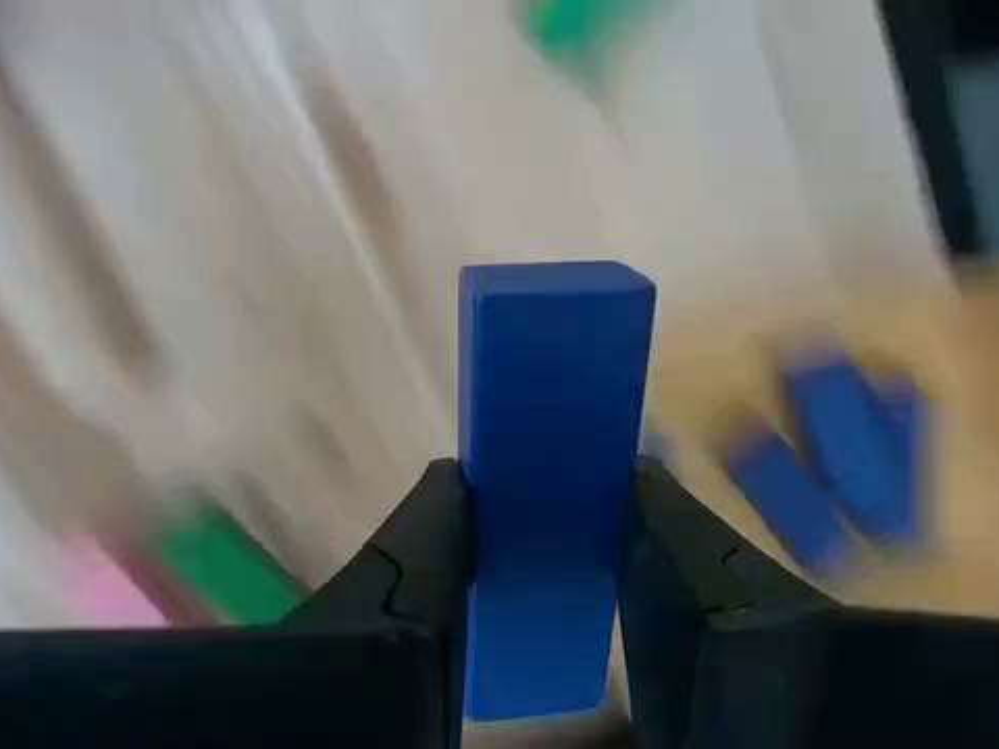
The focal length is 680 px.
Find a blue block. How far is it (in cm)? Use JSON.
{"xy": [556, 319], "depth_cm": 8.3}
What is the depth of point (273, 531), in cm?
27.5
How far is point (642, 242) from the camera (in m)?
0.274
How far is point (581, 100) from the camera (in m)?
0.260
